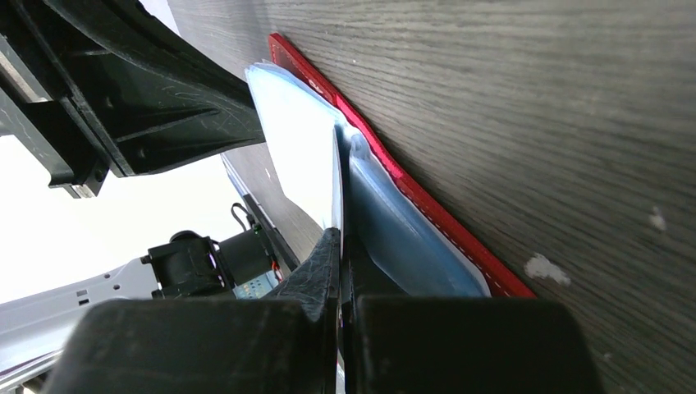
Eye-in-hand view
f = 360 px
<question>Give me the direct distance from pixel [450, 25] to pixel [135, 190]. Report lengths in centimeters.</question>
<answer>Around 72 cm.</answer>
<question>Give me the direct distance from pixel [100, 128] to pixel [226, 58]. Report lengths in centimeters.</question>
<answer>Around 15 cm.</answer>
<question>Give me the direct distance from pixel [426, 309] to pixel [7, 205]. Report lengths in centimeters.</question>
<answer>Around 77 cm.</answer>
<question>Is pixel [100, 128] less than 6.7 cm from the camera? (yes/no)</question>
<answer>no</answer>
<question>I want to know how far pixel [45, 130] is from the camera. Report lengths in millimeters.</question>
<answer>142 mm from the camera.</answer>
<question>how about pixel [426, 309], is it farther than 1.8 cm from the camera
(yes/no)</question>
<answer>yes</answer>
